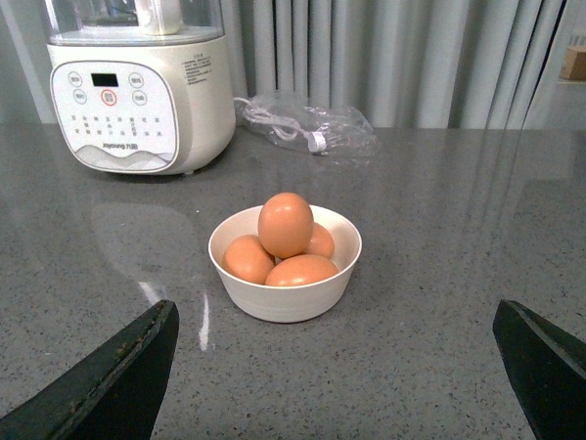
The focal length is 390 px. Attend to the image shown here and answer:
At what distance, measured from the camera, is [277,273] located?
0.927 feet

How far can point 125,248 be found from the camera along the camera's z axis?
1.250ft

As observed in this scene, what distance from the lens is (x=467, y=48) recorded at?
0.666 m

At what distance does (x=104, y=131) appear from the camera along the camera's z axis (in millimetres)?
466

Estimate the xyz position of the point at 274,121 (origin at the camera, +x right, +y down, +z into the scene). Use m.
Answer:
(-0.031, -0.166, 0.660)

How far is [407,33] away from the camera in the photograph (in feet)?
2.143

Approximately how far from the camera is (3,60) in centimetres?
72.6

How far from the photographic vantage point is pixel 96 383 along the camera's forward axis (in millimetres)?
70

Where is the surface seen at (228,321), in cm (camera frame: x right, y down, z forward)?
(-4.9, 7.7, 29.5)

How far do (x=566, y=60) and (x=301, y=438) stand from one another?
78.6cm

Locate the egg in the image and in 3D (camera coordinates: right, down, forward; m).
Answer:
(287,225), at (-0.004, 0.004, 0.283)

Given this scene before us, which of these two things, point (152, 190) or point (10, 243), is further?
point (152, 190)

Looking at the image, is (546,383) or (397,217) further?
(397,217)

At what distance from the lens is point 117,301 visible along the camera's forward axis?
0.314 meters

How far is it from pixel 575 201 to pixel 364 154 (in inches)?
11.03

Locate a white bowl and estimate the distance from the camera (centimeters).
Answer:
(276, 302), 27.0 centimeters

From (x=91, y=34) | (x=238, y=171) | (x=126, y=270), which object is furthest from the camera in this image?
(x=238, y=171)

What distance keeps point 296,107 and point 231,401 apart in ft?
1.691

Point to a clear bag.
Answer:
(305, 131)

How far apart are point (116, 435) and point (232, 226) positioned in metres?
0.259
